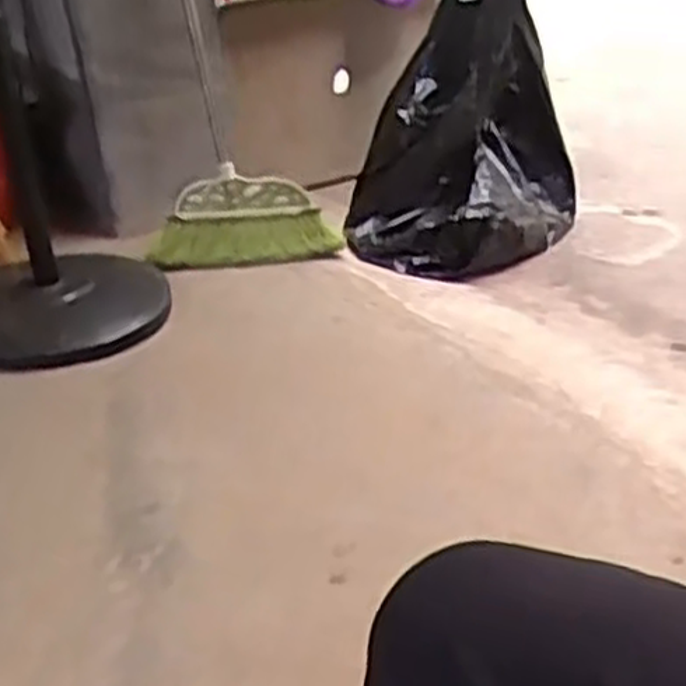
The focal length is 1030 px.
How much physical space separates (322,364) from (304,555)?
0.42 metres

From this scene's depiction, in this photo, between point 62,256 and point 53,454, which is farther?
point 62,256

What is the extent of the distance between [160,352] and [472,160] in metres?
0.71

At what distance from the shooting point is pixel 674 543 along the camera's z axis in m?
1.17

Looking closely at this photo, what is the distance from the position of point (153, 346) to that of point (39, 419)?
0.21 m

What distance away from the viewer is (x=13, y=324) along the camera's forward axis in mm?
1573

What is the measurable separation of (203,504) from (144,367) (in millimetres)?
370

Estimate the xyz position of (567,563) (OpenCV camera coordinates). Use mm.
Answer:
(115, 112, 510)

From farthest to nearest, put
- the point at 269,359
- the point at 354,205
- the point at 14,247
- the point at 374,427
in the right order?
the point at 354,205 > the point at 14,247 > the point at 269,359 > the point at 374,427

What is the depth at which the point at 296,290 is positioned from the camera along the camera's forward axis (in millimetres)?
1766

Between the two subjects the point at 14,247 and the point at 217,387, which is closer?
the point at 217,387

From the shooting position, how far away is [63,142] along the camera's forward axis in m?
1.93

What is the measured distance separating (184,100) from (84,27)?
0.805 ft

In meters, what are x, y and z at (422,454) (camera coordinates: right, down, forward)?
(0.107, 0.151, 1.376)

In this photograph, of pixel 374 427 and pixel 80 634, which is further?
pixel 374 427

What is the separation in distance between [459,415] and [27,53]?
1.04m

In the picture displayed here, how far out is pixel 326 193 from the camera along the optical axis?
2.15 m

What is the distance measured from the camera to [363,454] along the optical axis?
4.419ft

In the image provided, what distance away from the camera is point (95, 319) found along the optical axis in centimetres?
160.9

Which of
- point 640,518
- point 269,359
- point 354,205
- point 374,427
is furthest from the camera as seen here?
point 354,205

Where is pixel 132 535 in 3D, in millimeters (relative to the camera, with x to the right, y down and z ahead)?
(-245, 225, 1201)

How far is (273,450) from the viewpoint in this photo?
1349mm

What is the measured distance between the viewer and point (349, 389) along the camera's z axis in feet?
4.82
